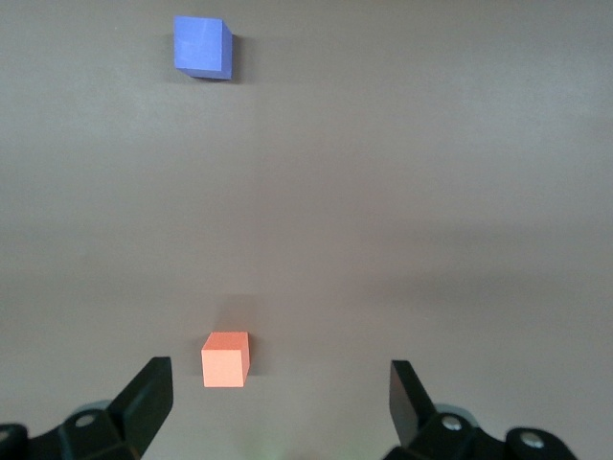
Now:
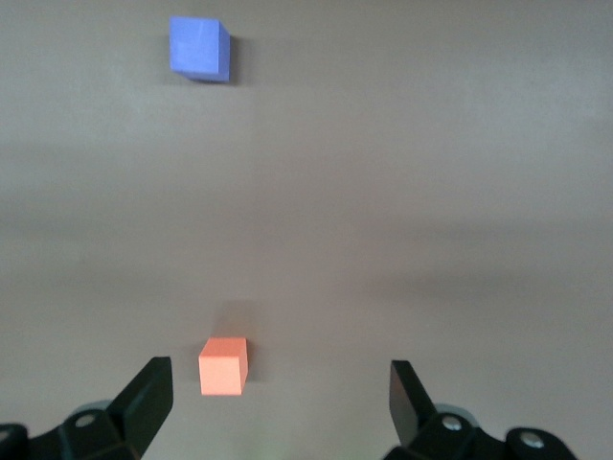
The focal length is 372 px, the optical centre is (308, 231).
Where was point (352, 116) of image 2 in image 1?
[352, 113]
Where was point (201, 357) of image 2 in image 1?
[204, 350]
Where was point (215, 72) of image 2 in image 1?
[218, 70]
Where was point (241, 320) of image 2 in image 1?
[243, 314]
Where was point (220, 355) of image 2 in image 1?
[223, 348]
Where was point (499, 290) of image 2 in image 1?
[496, 284]
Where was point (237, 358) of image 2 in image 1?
[239, 352]
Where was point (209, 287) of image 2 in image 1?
[211, 282]
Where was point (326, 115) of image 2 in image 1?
[326, 112]
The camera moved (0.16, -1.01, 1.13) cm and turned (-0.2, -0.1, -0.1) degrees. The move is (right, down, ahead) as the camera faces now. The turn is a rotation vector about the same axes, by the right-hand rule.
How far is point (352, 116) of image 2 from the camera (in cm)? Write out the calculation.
Same point in image 1: (352, 113)
Lens distortion: small
Without the rotation = (352, 113) rotated by (0.2, 0.1, 0.1) degrees = (353, 112)
Shift in y = 112 - 116 = -4 px, too small to triangulate
Estimated depth ≈ 52.1 cm
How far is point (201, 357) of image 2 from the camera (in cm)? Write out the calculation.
Same point in image 1: (204, 350)
Lens distortion: small
Without the rotation = (204, 350) rotated by (0.2, 0.1, 0.1) degrees = (205, 348)
Shift in y = 348 - 357 = -9 px, too small to triangulate
Estimated depth ≈ 54.6 cm
